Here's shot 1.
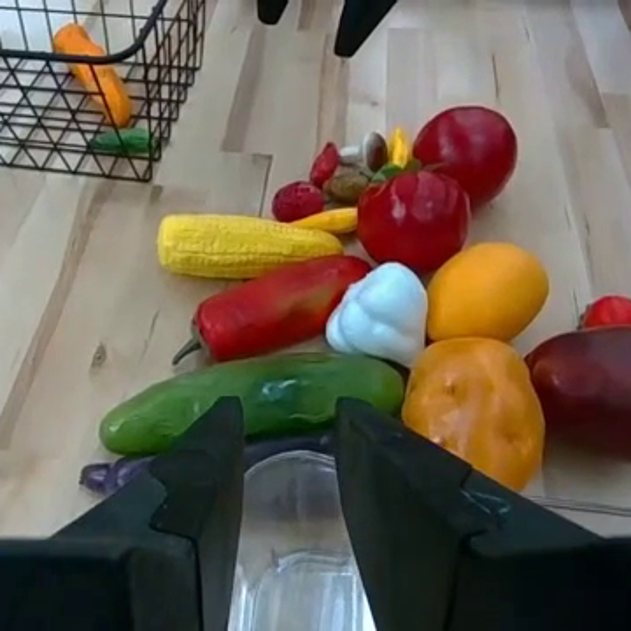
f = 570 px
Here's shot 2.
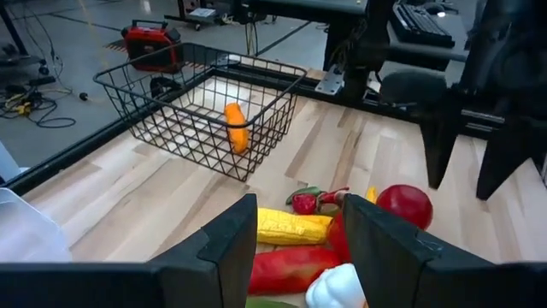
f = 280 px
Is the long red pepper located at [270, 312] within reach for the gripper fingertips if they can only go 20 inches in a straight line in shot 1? yes
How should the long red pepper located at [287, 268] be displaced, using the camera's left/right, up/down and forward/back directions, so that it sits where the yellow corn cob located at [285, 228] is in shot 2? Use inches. left 0.0 inches, up 1.3 inches and forward 1.6 inches
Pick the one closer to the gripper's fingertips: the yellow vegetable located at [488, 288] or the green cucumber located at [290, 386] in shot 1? the green cucumber
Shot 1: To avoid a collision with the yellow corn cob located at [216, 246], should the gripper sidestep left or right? right
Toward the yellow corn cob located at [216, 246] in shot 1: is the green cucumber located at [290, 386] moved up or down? up
